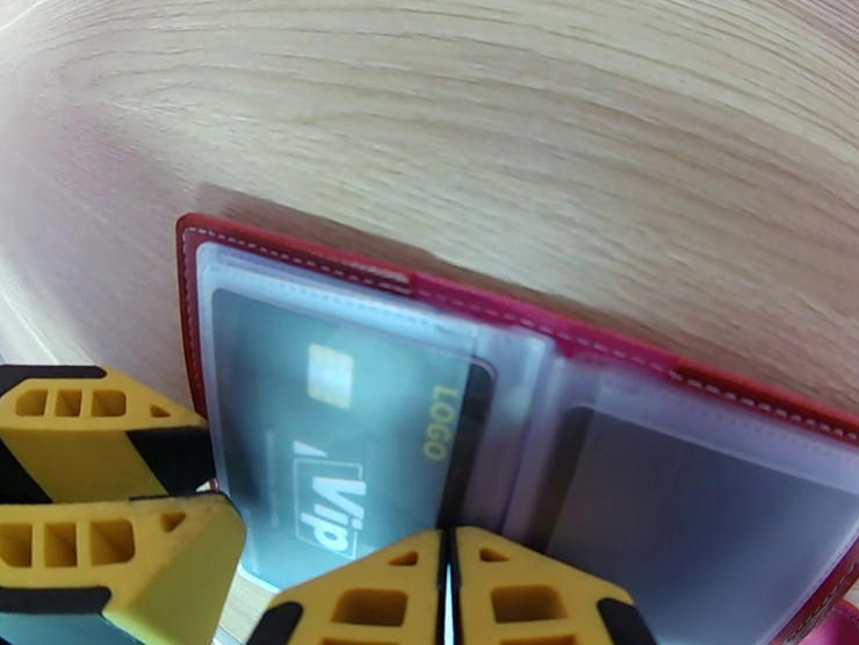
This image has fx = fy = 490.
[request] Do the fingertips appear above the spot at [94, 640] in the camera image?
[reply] Yes.
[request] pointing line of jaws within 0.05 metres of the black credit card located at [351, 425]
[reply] Yes.
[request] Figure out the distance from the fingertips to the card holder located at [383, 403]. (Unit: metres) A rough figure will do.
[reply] 0.04 metres.
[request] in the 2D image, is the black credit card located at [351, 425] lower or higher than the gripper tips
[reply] Higher.
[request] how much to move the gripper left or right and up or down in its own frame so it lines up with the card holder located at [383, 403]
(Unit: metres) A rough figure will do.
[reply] Left 0.01 metres / up 0.03 metres.
